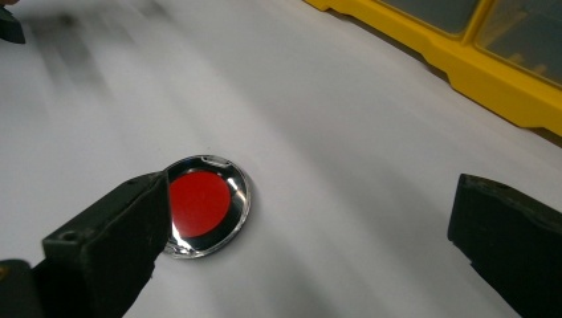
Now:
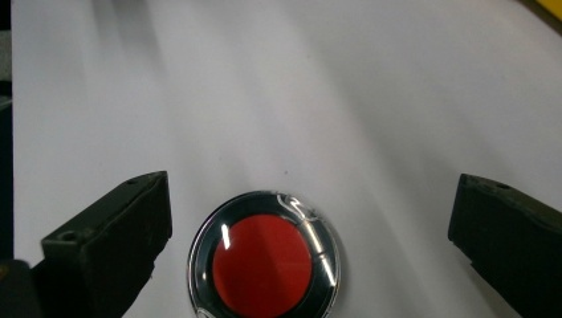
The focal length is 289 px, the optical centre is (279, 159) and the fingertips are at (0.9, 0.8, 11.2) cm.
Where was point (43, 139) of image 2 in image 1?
[11, 162]
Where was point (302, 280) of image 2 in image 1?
[224, 205]
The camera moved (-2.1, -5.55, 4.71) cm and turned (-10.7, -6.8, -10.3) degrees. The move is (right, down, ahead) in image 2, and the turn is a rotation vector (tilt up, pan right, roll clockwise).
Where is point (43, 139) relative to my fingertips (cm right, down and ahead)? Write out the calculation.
In image 1: (11, 162)
Lens distortion: small
Without the rotation = (11, 162) rotated by (10.7, 6.8, 10.3) degrees = (70, 68)
Disparity in y = 68 - 139 = -71 px
Pixels from centre = 68 - 159 = -91 px
Depth = (focal length × move down - pixels from centre × move ahead) / disparity = (289 × (-5.55) - (-91) × 4.71) / (-71) = (-1603.95 - (-428.61)) / (-71) = -1175.34 / (-71) = 16.6 cm
Right of the camera ≈ -13.8 cm
Down from the camera ≈ -1.2 cm
Offset = (right, down, depth) - fingertips = (-13.8, -1.2, 16.6) - (0.9, 0.8, 11.2) = (-14.7, -2.0, 5.4) cm
If I closed now, would that point be between the fingertips? no
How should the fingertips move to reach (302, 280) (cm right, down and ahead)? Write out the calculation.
In image 1: (224, 205)
Lens distortion: small
Without the rotation = (224, 205) rotated by (10.7, 6.8, 10.3) degrees = (257, 143)
Disparity in y = 143 - 280 = -137 px
Pixels from centre = 143 - 159 = -16 px
Depth = (focal length × move down - pixels from centre × move ahead) / disparity = (289 × (-5.55) - (-16) × 4.71) / (-137) = (-1603.95 - (-75.36)) / (-137) = -1528.59 / (-137) = 11.2 cm
Right of the camera = (x - centre x) × depth / focal length = (302 - 279) × 11.2 / 289 = 0.9 cm
Down from the camera = (y - centre y) × depth / focal length = (280 - 159) × 11.2 / 289 = 4.7 cm
Offset = (right, down, depth) - fingertips = (0.9, 4.7, 11.2) - (0.9, 0.8, 11.2) = (0.0, 3.9, 0.0) cm
If I closed now, would that point be between the fingertips? no
